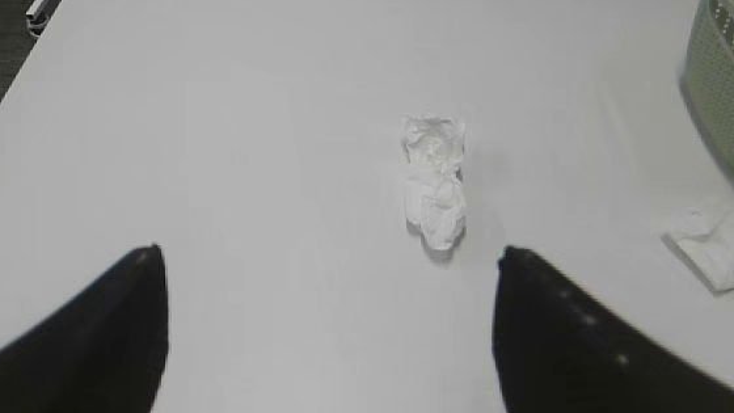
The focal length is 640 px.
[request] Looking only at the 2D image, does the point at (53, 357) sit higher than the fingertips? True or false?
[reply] False.
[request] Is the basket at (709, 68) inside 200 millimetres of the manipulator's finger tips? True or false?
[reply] False.
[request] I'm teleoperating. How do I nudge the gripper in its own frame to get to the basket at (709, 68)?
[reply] 266 millimetres to the right; 47 millimetres down; 335 millimetres forward.
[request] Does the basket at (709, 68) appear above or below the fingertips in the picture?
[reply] Above.
